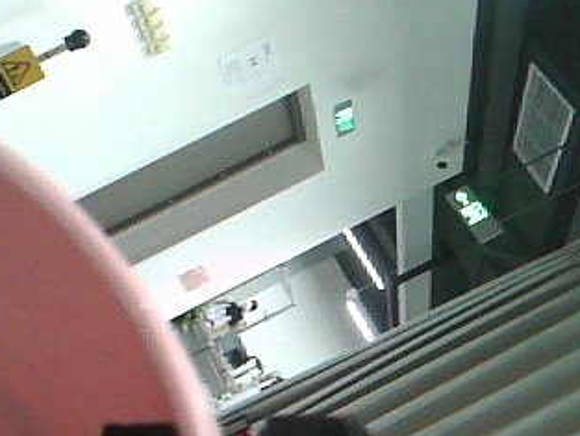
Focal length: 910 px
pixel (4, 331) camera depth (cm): 15
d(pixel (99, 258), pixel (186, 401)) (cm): 2
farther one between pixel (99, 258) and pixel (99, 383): pixel (99, 383)
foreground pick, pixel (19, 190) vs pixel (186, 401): pixel (186, 401)
